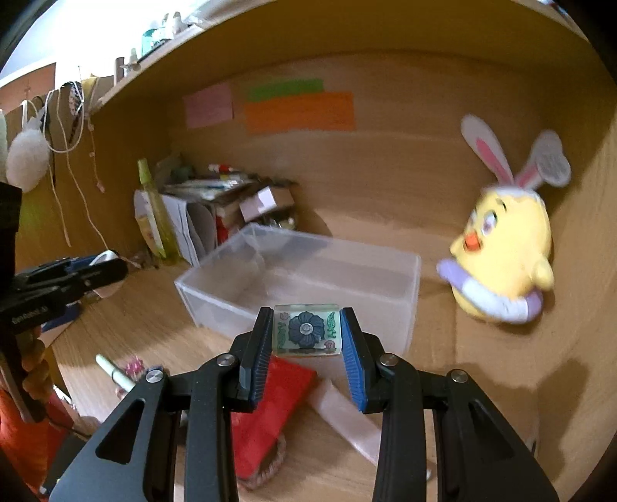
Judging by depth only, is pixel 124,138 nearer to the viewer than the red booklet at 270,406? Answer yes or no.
no
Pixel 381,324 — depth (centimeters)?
28 cm
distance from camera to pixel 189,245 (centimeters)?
39 cm
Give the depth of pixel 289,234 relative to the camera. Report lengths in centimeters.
34 cm
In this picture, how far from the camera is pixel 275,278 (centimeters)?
38 cm
